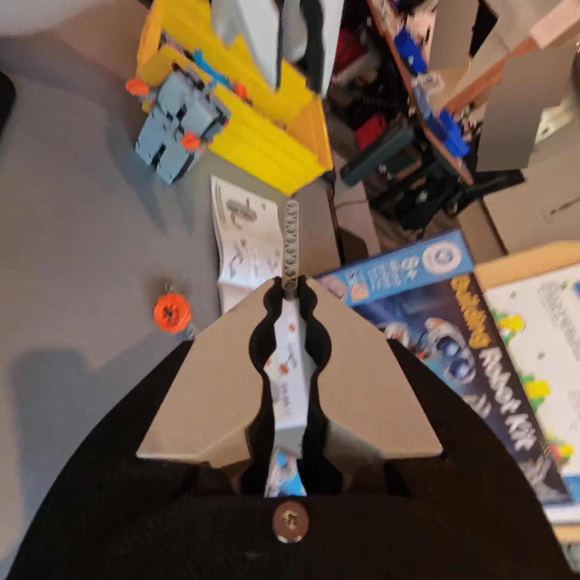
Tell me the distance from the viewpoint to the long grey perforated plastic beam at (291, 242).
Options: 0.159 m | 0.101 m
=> 0.159 m
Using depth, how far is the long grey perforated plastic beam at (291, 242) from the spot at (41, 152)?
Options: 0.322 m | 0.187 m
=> 0.322 m
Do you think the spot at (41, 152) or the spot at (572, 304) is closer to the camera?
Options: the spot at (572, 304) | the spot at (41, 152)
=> the spot at (41, 152)
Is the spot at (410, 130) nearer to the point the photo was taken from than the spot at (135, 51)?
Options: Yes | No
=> No
